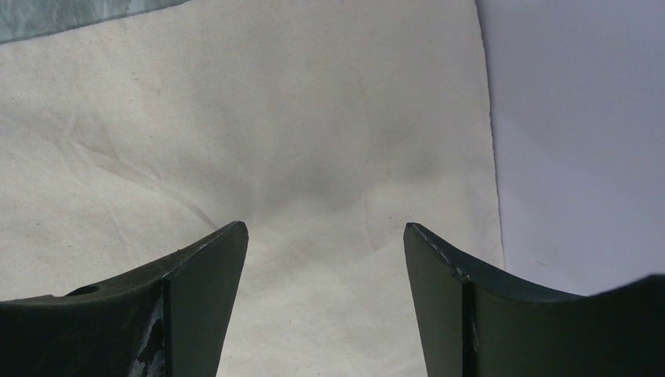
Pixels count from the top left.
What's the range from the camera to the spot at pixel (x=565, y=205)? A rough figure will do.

18 cm

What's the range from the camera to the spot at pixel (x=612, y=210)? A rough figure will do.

16 cm

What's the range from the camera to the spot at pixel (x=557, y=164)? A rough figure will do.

18 cm

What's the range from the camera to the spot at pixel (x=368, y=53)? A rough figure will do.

16 cm

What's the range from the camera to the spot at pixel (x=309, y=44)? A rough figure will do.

15 cm

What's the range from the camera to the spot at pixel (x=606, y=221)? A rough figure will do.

16 cm

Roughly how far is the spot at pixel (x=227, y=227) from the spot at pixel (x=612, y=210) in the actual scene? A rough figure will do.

17 cm

